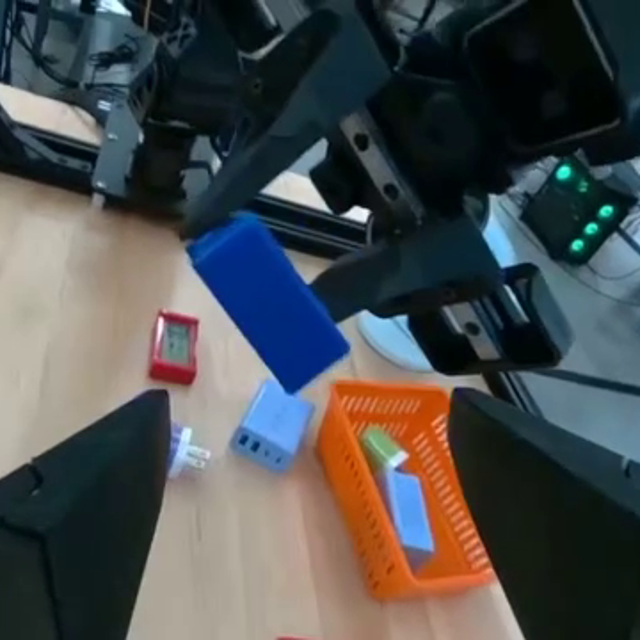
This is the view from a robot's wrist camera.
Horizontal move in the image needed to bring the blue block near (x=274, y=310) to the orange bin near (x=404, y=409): right.
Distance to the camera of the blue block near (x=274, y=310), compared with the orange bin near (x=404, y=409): closer.
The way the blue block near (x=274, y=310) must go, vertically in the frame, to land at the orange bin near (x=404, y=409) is down.
